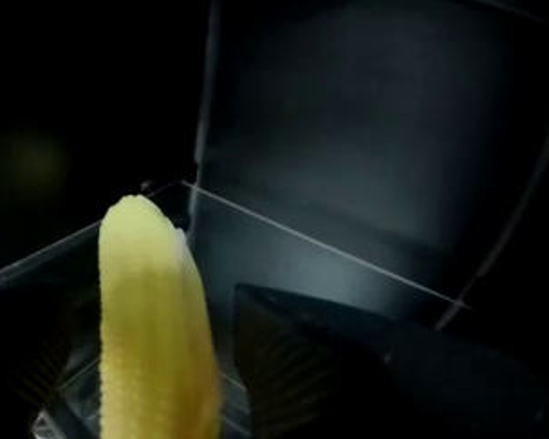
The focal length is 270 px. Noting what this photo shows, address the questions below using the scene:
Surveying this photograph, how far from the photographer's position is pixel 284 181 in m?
0.280

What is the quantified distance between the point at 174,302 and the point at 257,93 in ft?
0.684

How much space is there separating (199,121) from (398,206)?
8.21 inches

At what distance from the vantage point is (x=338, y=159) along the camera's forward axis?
0.258 meters

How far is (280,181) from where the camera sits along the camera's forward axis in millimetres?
281

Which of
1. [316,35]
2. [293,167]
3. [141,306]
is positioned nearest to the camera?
[141,306]

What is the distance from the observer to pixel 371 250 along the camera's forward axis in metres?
0.285

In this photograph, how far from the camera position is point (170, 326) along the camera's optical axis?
0.097m

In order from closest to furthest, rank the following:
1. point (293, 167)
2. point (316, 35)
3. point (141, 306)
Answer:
point (141, 306) < point (316, 35) < point (293, 167)

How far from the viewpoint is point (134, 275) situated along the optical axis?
9.8 centimetres

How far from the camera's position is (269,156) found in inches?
10.68

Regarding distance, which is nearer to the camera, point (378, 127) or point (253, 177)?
point (378, 127)

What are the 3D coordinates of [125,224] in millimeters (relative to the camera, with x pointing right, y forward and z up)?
(-61, 105, -5)

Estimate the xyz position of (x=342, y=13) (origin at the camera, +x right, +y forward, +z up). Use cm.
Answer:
(7.1, 20.1, 16.3)

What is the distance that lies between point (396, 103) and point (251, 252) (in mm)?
200

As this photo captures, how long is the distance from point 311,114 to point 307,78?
0.032 metres

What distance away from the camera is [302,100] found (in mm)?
241

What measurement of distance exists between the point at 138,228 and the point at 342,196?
0.674 ft

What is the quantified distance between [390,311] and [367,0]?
0.276 metres

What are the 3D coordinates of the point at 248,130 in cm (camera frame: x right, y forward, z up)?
(-2.2, 26.5, 8.6)

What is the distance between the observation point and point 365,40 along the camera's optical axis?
0.683 feet

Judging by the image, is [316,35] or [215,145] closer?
[316,35]
